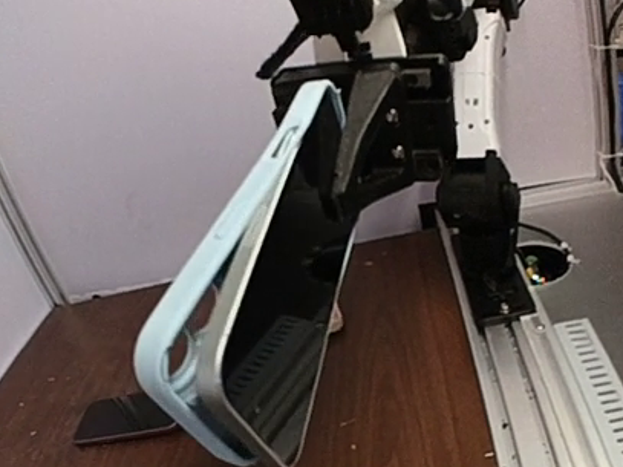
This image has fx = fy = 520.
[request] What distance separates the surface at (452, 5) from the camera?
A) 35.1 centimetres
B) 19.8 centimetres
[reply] A)
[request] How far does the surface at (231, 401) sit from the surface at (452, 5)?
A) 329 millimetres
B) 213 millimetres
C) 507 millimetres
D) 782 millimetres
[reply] A)
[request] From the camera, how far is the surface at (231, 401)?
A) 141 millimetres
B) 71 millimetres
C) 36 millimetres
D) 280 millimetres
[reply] A)
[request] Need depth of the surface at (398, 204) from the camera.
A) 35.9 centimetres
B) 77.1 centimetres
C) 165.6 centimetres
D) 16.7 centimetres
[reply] B)
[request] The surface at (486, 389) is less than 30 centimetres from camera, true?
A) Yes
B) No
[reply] B)
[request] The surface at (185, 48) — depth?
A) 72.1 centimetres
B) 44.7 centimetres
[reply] A)
